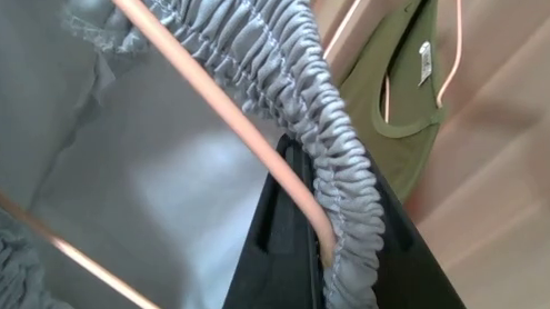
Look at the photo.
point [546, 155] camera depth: 46.8cm.
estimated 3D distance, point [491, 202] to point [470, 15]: 28.2cm.
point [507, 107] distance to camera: 47.7cm.
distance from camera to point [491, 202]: 54.4cm.
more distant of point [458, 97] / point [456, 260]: Point [456, 260].
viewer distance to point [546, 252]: 52.0cm.
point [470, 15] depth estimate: 46.6cm.
